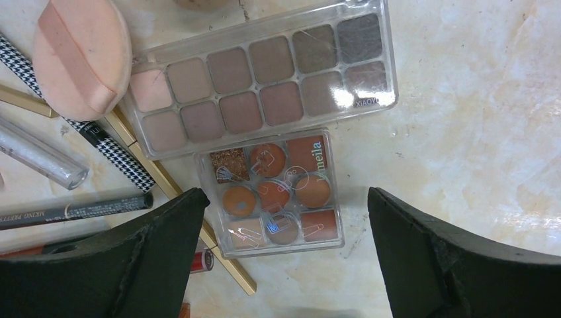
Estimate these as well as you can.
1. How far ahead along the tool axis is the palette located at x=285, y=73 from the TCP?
4 centimeters
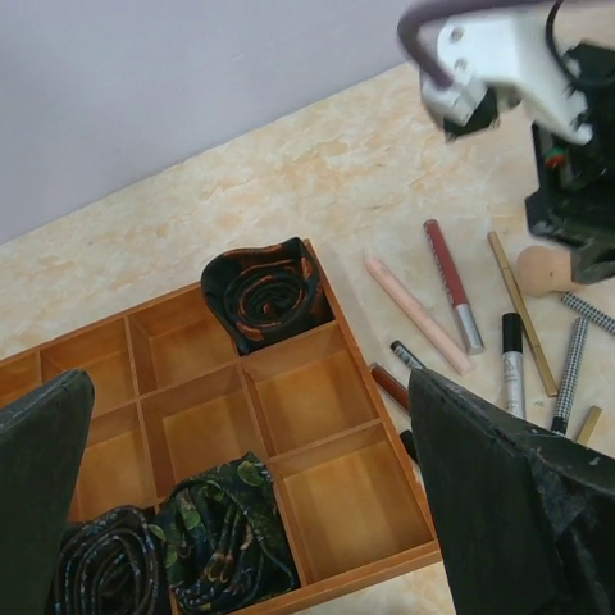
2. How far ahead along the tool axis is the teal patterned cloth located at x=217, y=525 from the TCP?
4 centimeters
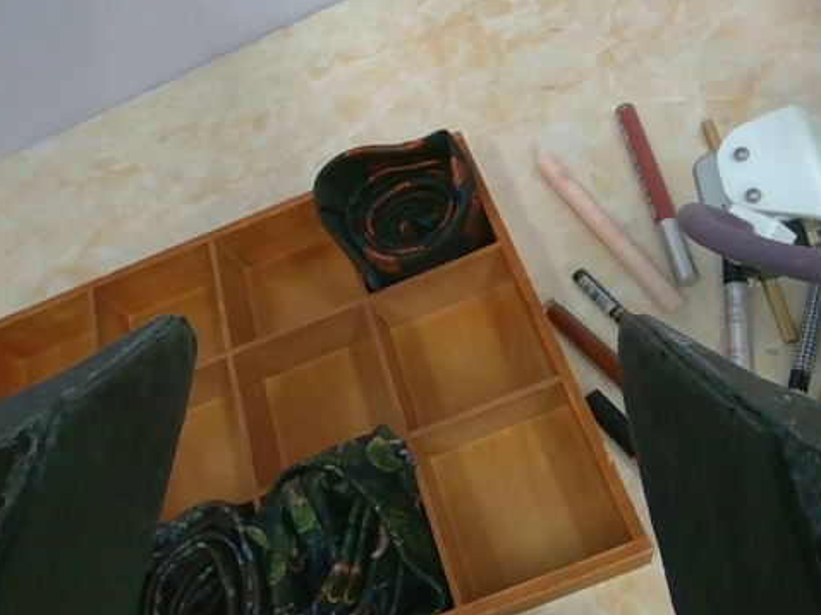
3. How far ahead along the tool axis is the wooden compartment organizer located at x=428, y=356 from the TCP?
15 centimeters
